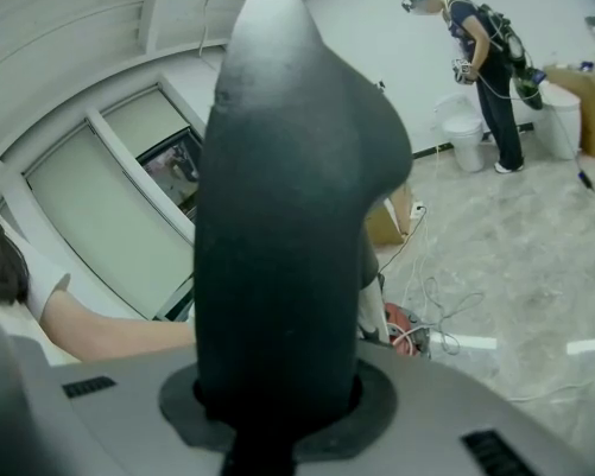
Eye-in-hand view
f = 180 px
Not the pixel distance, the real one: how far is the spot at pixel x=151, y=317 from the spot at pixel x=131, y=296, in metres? approx. 0.262 metres
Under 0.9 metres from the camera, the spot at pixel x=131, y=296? nope
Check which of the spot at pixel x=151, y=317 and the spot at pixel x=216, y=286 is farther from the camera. the spot at pixel x=151, y=317
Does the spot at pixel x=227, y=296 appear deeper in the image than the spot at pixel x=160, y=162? nope
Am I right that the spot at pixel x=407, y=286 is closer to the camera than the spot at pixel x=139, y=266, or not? yep
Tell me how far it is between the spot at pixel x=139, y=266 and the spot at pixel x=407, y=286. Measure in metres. approx. 2.033 metres
